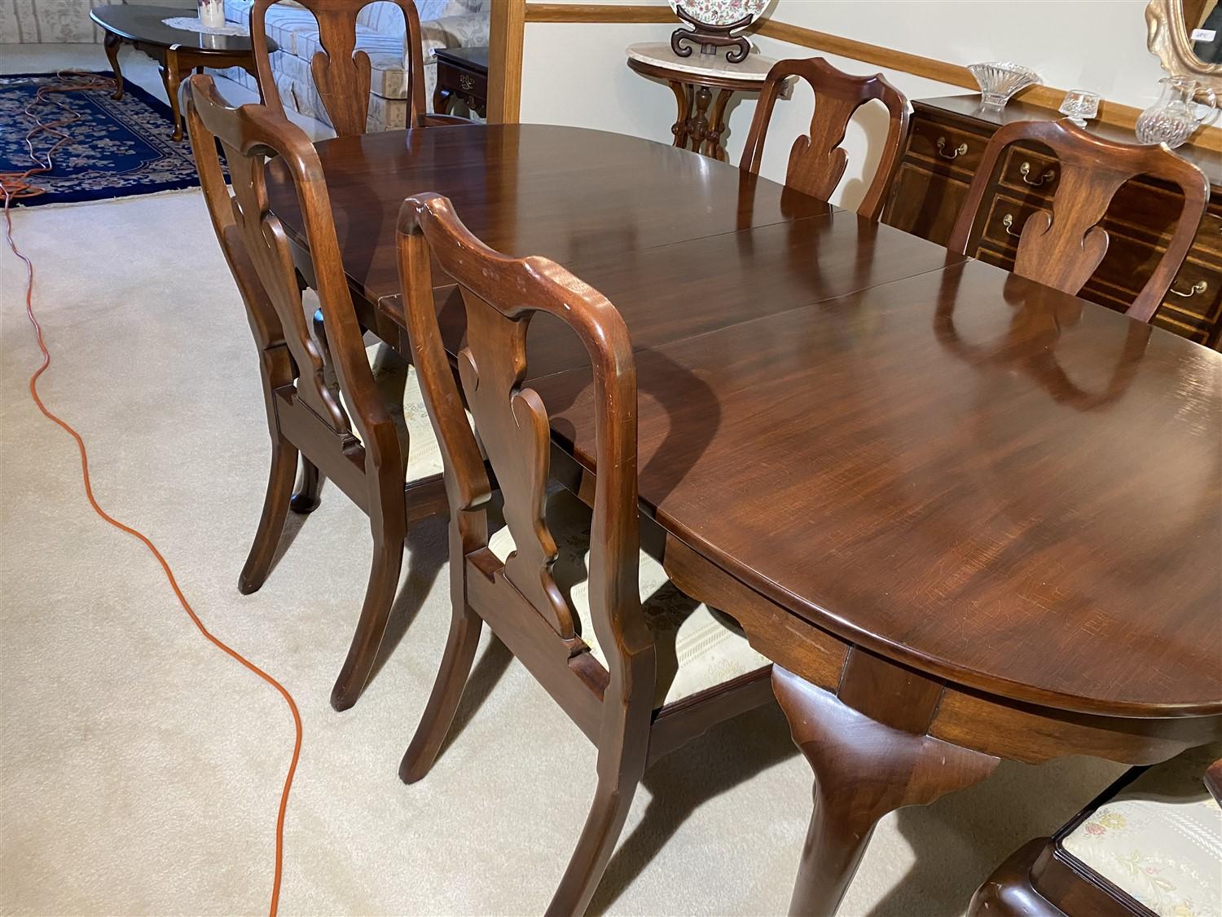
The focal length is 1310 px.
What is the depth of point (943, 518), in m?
1.65
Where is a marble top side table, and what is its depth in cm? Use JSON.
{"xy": [699, 90], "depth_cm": 385.1}
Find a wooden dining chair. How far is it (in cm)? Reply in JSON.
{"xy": [298, 363], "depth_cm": 209.2}
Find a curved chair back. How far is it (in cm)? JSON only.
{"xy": [527, 437], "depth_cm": 158.2}
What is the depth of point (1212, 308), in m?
2.75
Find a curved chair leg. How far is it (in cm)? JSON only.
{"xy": [371, 621], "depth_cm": 221.7}
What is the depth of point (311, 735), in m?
2.20
